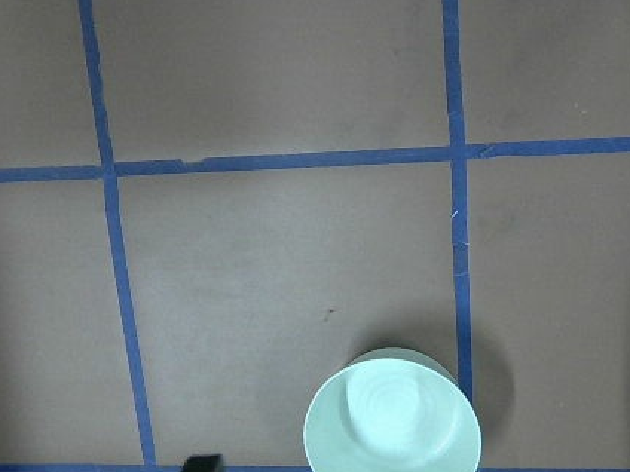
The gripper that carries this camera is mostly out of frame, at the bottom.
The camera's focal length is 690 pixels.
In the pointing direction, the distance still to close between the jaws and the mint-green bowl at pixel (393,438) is 329 mm.
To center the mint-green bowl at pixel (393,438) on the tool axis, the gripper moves 6 mm left and 136 mm down.
